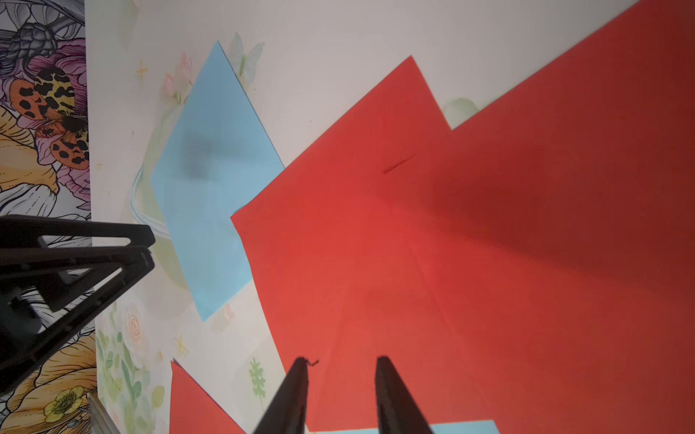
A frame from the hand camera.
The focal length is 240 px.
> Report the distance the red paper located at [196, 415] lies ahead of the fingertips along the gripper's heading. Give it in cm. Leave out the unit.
11.5
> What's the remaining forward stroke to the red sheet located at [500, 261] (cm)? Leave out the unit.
4.7
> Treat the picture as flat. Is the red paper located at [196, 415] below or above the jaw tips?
Below.
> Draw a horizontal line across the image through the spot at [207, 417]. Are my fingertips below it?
No.
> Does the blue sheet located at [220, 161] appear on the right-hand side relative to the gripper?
No.
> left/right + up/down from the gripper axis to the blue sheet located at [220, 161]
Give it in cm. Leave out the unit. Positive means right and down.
-12.5, -3.2
